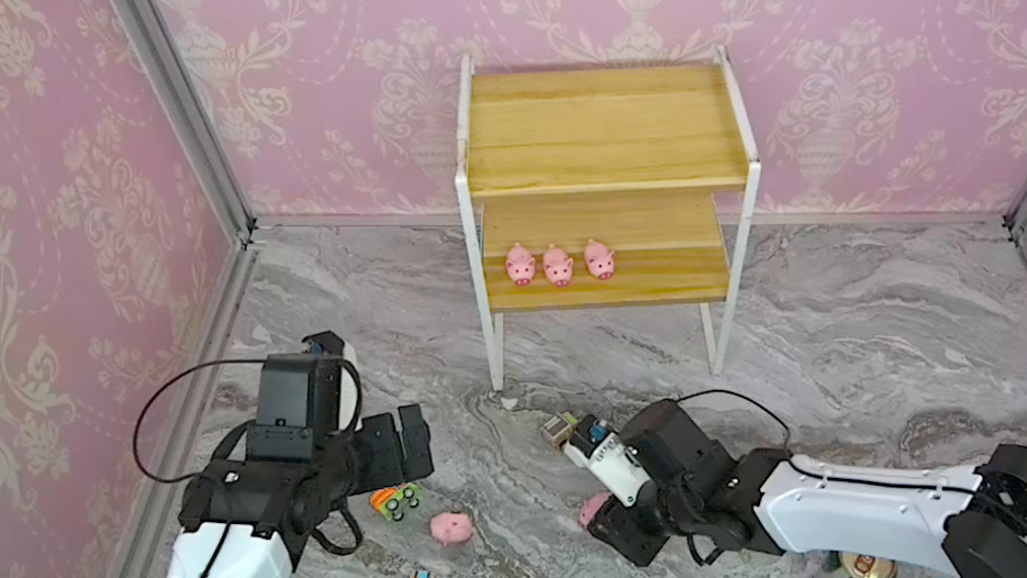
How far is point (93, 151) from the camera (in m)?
0.93
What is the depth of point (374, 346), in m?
1.09
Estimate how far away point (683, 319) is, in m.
1.12
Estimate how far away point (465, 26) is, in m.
1.02
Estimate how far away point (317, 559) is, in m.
0.91
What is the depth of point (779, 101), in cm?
111.0
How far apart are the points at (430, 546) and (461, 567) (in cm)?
4.3
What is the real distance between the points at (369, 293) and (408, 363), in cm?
14.1
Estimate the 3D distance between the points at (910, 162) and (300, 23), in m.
0.86
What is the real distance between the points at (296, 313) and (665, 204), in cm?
53.3
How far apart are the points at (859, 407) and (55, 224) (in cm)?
94.4
